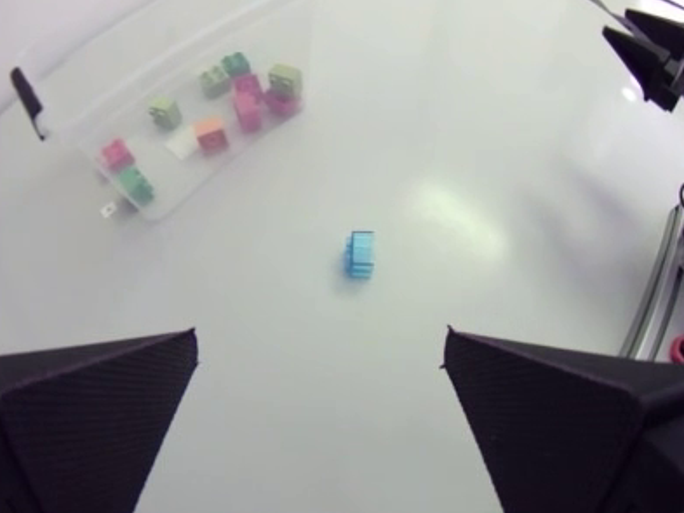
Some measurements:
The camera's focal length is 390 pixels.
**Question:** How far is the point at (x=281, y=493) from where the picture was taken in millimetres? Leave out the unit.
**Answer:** 278

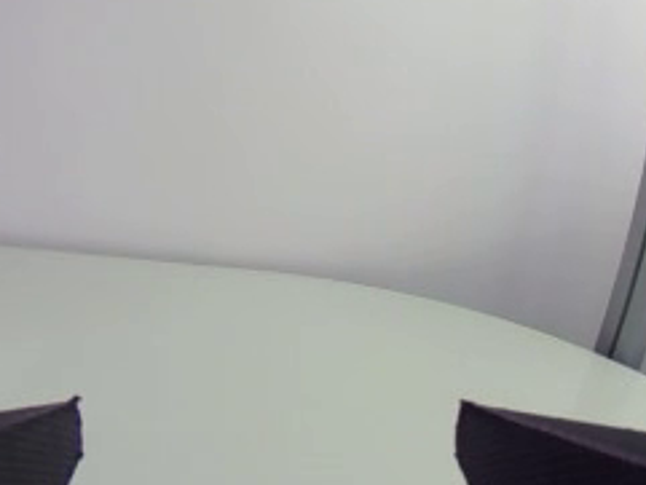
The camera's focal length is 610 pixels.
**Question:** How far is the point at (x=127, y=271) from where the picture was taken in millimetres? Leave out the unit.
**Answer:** 708

